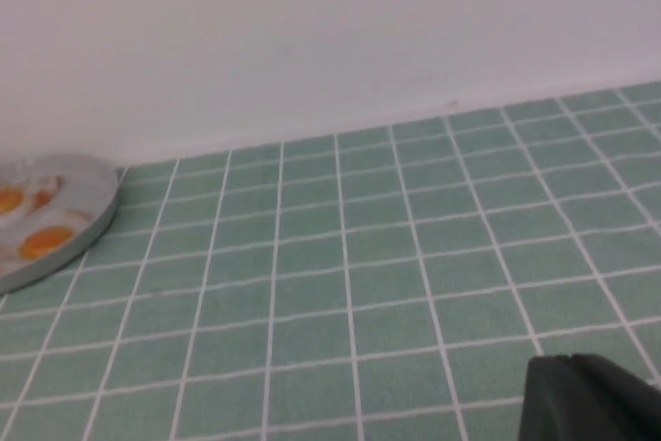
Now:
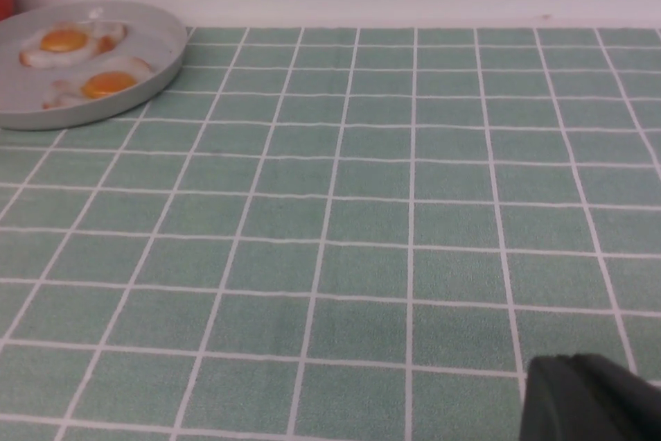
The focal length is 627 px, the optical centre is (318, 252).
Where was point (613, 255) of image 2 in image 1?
[546, 334]
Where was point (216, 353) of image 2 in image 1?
out of view
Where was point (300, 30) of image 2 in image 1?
[228, 153]
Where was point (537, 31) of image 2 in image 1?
[447, 119]
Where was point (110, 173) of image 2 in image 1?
[53, 332]
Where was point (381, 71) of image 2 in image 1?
[307, 181]
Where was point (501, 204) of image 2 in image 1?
[434, 299]
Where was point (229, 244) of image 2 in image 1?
[176, 388]
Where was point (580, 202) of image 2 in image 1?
[508, 284]
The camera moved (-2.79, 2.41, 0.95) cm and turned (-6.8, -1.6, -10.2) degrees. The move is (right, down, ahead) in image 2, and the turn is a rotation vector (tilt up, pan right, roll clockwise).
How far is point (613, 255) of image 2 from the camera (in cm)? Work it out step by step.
Match in image 1: (546, 334)
Lens distortion: small
Without the rotation = (546, 334) rotated by (6.8, 1.6, 10.2) degrees = (551, 300)
Parallax in x = 551 - 613 = -62 px
Pixels from centre = 551 - 318 = 233 px
Depth = (focal length * move right - pixels from centre * move ahead) / parallax = (627 * (-2.79) - 233 * 0.95) / (-62) = (-1749.33 - 221.35) / (-62) = -1970.68 / (-62) = 31.8 cm
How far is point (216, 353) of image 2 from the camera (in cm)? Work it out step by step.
Match in image 1: out of view, so can't triangulate
Depth by eye ≈ 29.4 cm
